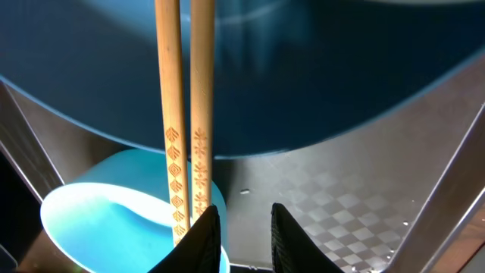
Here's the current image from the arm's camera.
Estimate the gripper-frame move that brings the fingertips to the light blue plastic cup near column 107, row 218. Left: 4.1 in, down: 2.7 in and forward: 3.0 in
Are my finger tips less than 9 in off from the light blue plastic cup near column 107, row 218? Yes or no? Yes
